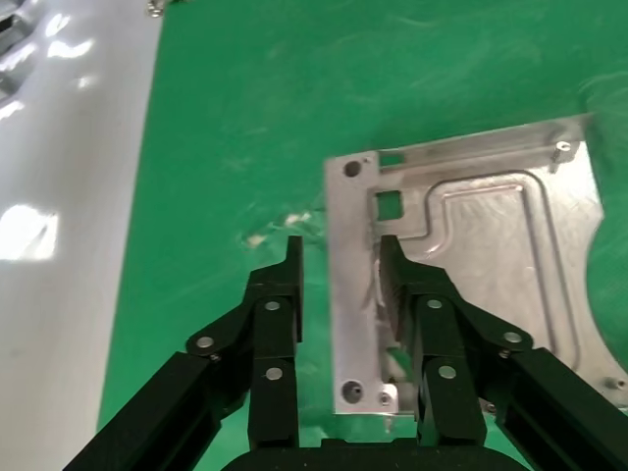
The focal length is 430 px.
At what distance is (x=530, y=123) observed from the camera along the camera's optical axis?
0.194 metres

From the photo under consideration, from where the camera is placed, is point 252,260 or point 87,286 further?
point 87,286

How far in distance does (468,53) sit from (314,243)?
0.124m

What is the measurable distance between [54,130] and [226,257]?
37.1cm

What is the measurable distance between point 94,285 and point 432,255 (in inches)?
12.74

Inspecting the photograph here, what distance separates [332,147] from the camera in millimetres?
222

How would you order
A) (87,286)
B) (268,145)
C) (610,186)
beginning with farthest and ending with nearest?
(87,286), (268,145), (610,186)

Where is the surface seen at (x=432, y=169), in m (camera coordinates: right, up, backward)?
(0.056, 0.031, -0.201)

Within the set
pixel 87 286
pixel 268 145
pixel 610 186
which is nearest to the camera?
pixel 610 186

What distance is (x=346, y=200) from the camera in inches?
7.39

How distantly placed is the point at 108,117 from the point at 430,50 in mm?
360

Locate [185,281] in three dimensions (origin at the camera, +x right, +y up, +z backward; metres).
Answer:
(-0.067, -0.024, -0.223)

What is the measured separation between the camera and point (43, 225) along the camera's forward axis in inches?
16.93

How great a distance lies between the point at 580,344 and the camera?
0.535ft

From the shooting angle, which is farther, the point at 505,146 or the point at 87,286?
the point at 87,286

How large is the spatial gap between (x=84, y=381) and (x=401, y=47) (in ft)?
1.171

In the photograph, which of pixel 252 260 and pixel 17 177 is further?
pixel 17 177

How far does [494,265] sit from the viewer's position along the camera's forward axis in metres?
0.181

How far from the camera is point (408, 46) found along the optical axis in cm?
22.8

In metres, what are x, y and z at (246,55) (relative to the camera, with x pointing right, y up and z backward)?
(-0.041, 0.110, -0.262)

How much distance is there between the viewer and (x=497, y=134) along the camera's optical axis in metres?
0.196

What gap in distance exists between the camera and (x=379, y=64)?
230 millimetres

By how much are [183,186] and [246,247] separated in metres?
0.058
